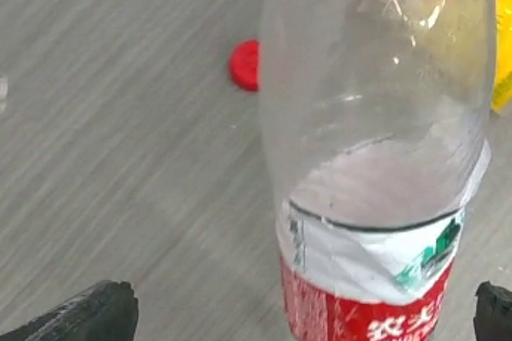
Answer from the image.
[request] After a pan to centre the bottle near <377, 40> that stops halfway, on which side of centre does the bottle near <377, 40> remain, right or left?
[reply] Right
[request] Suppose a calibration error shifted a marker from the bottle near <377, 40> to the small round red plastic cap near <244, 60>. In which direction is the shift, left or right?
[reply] Left
